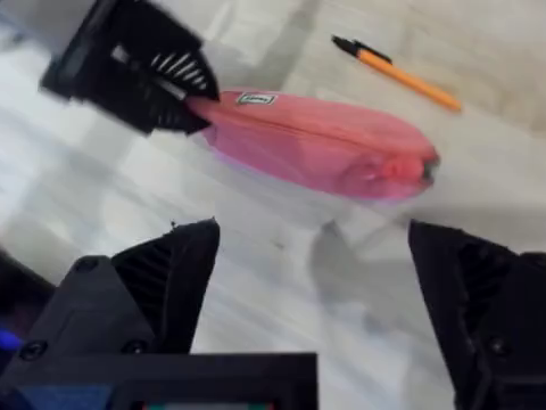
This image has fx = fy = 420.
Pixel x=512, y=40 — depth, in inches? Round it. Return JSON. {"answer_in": 15}
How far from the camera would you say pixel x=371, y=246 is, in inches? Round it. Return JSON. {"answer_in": 16}
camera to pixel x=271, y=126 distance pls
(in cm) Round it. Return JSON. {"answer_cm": 34}
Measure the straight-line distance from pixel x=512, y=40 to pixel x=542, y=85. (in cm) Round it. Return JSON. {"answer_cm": 5}
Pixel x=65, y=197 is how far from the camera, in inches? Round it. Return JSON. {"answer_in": 20}
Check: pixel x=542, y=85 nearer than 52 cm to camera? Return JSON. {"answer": true}
